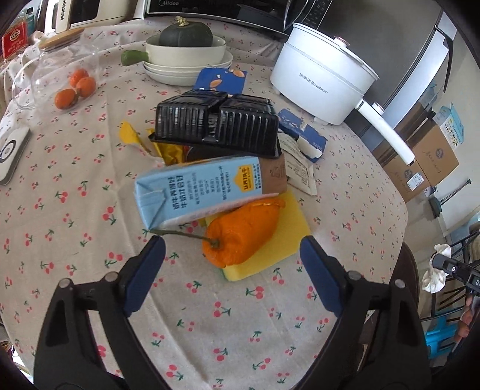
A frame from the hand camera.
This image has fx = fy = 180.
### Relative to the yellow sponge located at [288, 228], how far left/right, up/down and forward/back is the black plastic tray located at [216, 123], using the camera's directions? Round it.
Left: 0.06 metres, up: 0.08 metres and back: 0.03 metres.

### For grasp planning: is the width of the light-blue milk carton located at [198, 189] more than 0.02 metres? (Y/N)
Y.

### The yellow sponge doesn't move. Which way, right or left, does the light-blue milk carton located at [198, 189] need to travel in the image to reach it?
Right.

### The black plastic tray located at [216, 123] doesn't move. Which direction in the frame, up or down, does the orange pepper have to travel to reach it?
Up.

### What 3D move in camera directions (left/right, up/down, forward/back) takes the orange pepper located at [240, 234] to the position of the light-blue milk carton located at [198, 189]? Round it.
Left: 0.03 metres, up: 0.03 metres and back: 0.00 metres.

